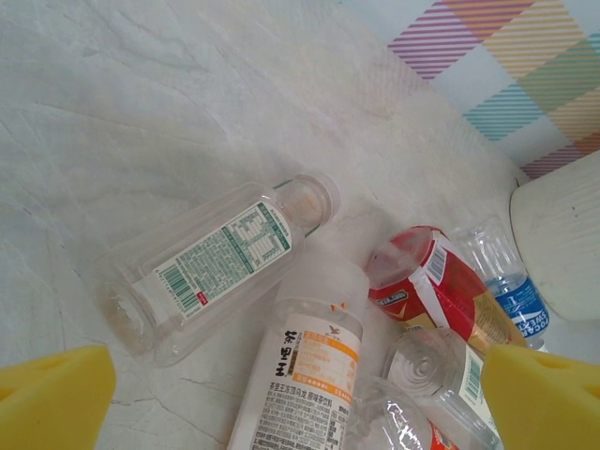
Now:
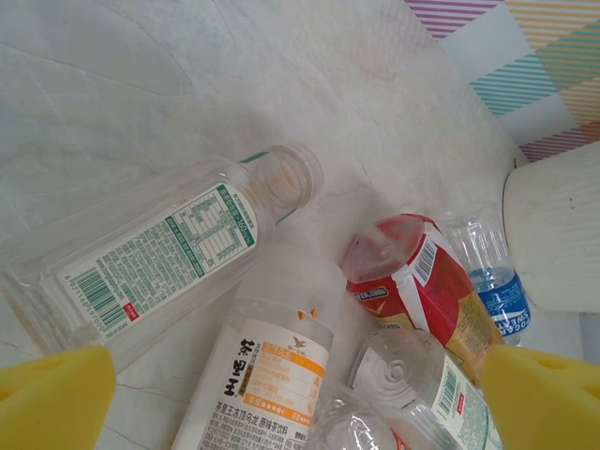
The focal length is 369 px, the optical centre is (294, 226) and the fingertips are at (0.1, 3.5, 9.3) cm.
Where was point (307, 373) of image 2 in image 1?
[343, 356]
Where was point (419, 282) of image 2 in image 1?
[434, 282]
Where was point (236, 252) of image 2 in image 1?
[276, 254]
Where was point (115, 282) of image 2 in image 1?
[189, 275]
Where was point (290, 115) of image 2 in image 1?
[305, 153]
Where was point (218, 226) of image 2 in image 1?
[261, 234]
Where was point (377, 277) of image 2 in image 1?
[396, 282]
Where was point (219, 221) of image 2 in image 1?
[262, 230]
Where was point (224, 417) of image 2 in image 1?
[277, 393]
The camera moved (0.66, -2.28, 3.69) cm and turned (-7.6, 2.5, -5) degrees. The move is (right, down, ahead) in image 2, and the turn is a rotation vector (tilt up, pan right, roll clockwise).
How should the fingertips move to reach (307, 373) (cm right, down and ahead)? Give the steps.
Same point in image 1: (343, 356)
Lens distortion: small
Corrected for the turn = (343, 356) rotated by (7.6, -2.5, 5) degrees = (316, 306)
Disparity in y = 306 - 373 = -67 px
Pixels from centre = 306 - 226 = 80 px
Depth = (focal length × move down - pixels from centre × move ahead) / disparity = (369 × (-2.28) - 80 × 3.69) / (-67) = (-841.32 - 295.2) / (-67) = -1136.52 / (-67) = 17.0 cm
Right of the camera = (x - centre x) × depth / focal length = (307 - 294) × 17.0 / 369 = 0.6 cm
Down from the camera = (y - centre y) × depth / focal length = (373 - 226) × 17.0 / 369 = 6.8 cm
From the fingertips = (right, down, depth) - fingertips = (0.6, 6.8, 17.0) - (0.1, 3.5, 9.3) = (0.5, 3.3, 7.7) cm
Would the fingertips close on that exact spot? no
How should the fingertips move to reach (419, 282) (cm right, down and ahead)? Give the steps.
Same point in image 1: (434, 282)
Lens distortion: small
Corrected for the turn = (434, 282) rotated by (7.6, -2.5, 5) degrees = (411, 243)
Disparity in y = 243 - 282 = -39 px
Pixels from centre = 243 - 226 = 17 px
Depth = (focal length × move down - pixels from centre × move ahead) / disparity = (369 × (-2.28) - 17 × 3.69) / (-39) = (-841.32 - 62.73) / (-39) = -904.05 / (-39) = 23.2 cm
Right of the camera = (x - centre x) × depth / focal length = (419 - 294) × 23.2 / 369 = 7.9 cm
Down from the camera = (y - centre y) × depth / focal length = (282 - 226) × 23.2 / 369 = 3.5 cm
From the fingertips = (right, down, depth) - fingertips = (7.9, 3.5, 23.2) - (0.1, 3.5, 9.3) = (7.8, 0.0, 13.9) cm
Would the fingertips close on that exact spot? no
